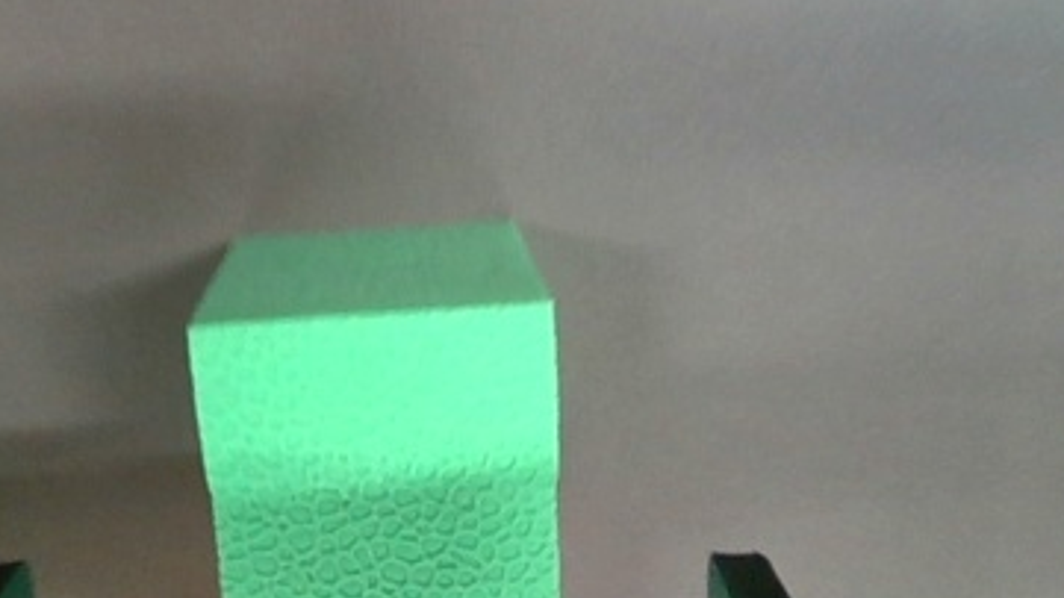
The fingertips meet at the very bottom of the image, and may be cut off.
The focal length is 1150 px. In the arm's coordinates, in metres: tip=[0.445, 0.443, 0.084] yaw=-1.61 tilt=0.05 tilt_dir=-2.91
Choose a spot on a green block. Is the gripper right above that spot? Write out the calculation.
Green block: pixel (372, 366)
Where the gripper would land: (380, 496)
Offset right in the picture ≈ 0.000 m
Offset up in the picture ≈ 0.023 m
Picture right, in the arm's axes = (cos(yaw), sin(yaw)) = (cos(-1.61), sin(-1.61)) = (-0.039, -0.999)
Picture up, in the arm's axes = (-sin(yaw), cos(yaw)) = (0.999, -0.039)
Move = offset right × picture right + offset up × picture up = 0.000 × (-0.039, -0.999) + 0.023 × (0.999, -0.039) = (0.023, -0.001) m
Goal = tip + move = (0.445, 0.443) + (0.023, -0.001) = (0.468, 0.442) m
Distance to move = √(0.023² + (-0.001)²) = 0.023 m
Lined up (within 0.02 m)? 0.023 ≥ 0.02, so no
